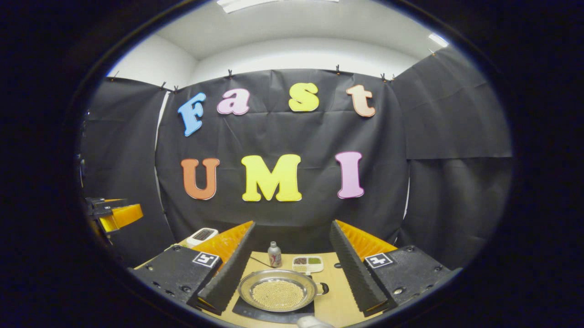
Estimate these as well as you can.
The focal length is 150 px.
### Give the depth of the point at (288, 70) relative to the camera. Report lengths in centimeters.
87.7 centimeters

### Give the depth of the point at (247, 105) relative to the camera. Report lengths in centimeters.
87.4 centimeters

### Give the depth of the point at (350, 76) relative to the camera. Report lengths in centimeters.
83.0 centimeters

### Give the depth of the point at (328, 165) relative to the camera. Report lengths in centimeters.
80.4 centimeters

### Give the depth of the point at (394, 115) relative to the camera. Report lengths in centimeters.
72.2 centimeters

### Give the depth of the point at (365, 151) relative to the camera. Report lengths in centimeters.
76.0 centimeters

